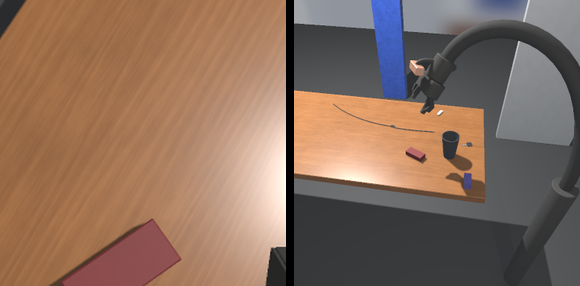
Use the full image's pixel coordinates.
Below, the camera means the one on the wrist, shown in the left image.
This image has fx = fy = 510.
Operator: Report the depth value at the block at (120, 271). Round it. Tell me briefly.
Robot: About 33 cm from the camera.
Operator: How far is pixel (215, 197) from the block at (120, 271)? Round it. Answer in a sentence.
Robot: They're about 9 cm apart.
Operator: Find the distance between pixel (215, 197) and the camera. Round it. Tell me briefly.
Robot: Estimated at 37 cm.
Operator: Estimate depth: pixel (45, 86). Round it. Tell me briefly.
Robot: Estimated at 38 cm.
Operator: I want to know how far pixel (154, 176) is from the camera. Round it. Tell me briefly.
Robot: Approximately 37 cm.
